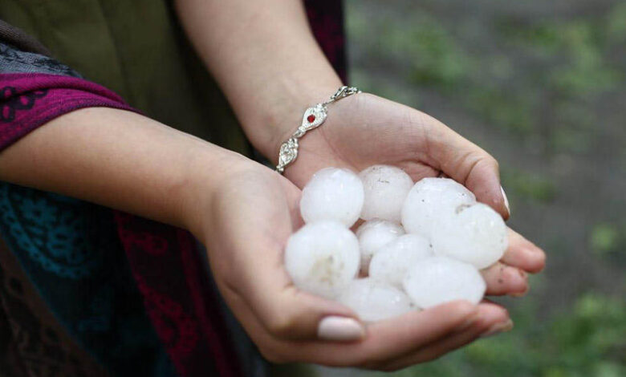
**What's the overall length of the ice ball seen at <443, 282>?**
1.5 inches

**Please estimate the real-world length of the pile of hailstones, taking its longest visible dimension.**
4.2 inches

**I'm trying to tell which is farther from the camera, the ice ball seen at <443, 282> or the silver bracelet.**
The silver bracelet

